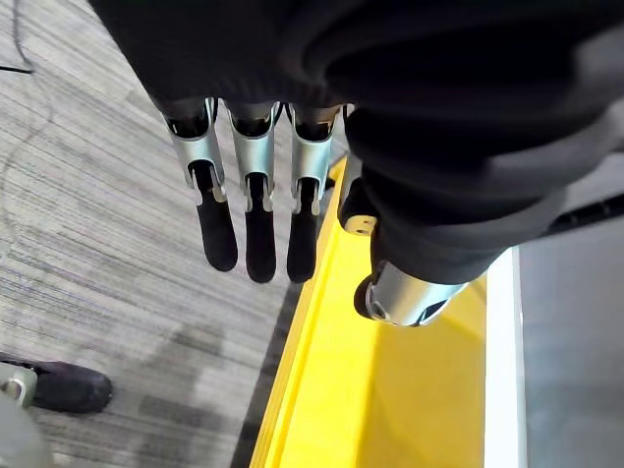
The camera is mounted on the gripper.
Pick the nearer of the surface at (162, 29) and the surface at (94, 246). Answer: The surface at (162, 29).
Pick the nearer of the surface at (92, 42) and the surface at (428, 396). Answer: The surface at (428, 396).
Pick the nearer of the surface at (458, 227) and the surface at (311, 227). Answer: The surface at (458, 227).
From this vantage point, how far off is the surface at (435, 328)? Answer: 60.1 cm.
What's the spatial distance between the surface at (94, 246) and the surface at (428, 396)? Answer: 66.0 cm.
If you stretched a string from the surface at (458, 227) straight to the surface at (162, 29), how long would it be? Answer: 7.5 cm.
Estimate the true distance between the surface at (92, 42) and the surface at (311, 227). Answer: 79.9 cm.
